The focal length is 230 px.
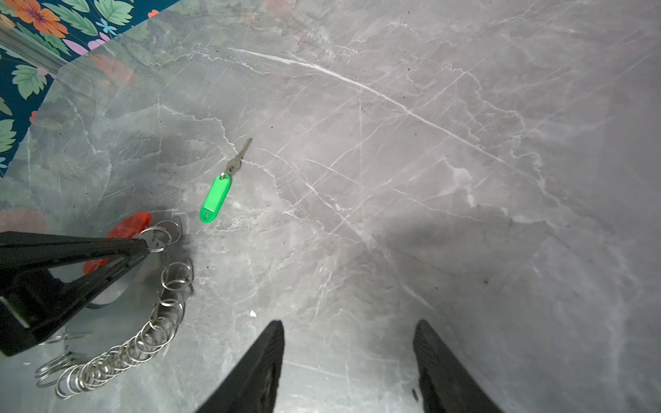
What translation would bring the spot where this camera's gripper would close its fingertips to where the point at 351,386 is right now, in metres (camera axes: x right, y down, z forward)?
(0.004, 0.055, 0.044)

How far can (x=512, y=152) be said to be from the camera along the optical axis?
147 mm

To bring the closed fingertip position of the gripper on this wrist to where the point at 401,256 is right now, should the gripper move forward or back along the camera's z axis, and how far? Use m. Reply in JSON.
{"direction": "forward", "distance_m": 0.056}

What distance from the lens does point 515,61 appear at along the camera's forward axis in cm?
16.4

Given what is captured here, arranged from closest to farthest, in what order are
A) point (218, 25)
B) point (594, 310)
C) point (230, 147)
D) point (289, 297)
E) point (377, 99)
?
point (594, 310), point (289, 297), point (377, 99), point (230, 147), point (218, 25)

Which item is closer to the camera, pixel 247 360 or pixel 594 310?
pixel 247 360

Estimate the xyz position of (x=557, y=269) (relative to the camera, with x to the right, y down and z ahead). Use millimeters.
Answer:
(111, 35, 122)

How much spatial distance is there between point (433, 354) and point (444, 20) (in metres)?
0.232

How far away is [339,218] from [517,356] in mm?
124

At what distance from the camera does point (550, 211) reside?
0.428 ft

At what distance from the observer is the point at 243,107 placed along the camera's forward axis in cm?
25.7

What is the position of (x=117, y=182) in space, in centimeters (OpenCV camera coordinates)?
(-29.8, -2.0, 30.1)

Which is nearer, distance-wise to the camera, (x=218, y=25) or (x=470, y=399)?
(x=470, y=399)

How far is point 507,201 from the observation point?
13.9 cm

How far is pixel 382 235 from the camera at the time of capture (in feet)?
0.522

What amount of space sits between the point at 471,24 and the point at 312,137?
0.507ft

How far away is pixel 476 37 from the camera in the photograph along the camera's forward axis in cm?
18.1

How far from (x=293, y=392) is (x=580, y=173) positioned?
8.34 inches

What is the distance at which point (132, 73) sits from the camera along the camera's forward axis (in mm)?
390

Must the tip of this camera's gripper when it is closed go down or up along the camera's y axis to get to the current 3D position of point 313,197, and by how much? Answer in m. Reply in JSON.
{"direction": "up", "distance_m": 0.052}

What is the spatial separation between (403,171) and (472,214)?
5.2 centimetres

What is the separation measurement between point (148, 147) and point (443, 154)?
35.4 centimetres

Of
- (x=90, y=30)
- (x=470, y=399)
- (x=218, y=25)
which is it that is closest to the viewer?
(x=470, y=399)

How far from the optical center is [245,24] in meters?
0.310

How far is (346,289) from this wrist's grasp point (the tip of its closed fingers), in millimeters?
62

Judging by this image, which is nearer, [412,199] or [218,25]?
[412,199]

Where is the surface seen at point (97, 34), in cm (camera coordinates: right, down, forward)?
(-55.6, -34.2, 51.5)
